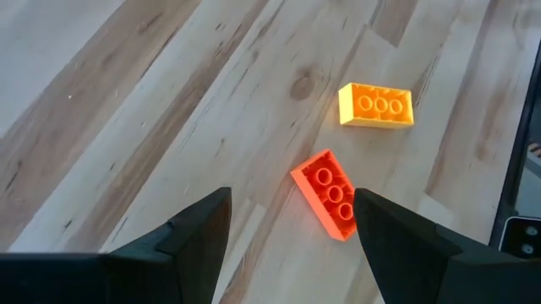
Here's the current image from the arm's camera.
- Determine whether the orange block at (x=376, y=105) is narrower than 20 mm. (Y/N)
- N
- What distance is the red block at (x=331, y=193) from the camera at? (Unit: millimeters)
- 218 mm
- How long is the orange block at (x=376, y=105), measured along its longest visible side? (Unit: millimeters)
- 67 mm
